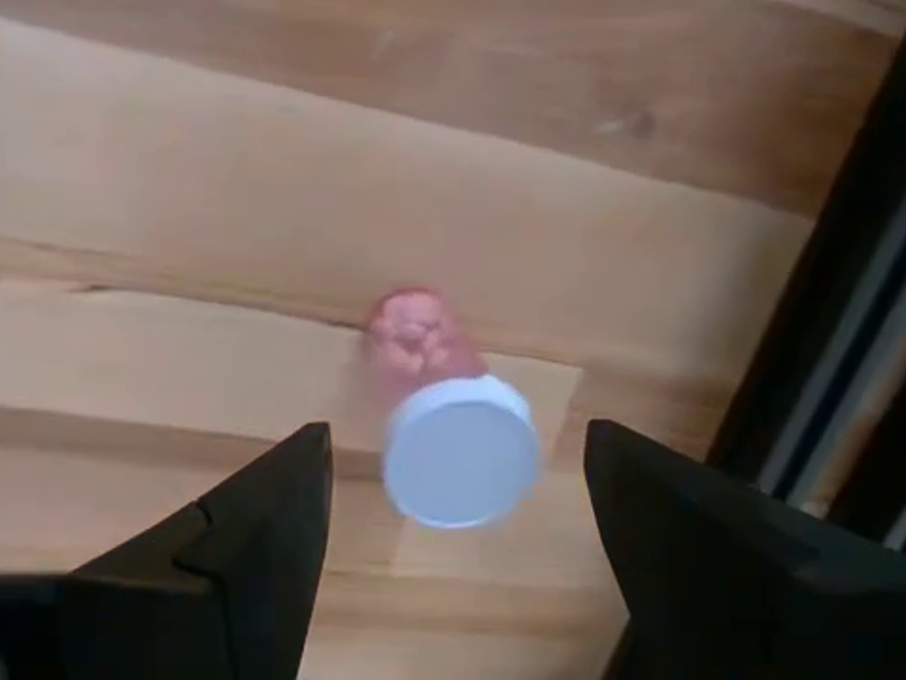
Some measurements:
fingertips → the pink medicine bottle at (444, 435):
1.2 centimetres.
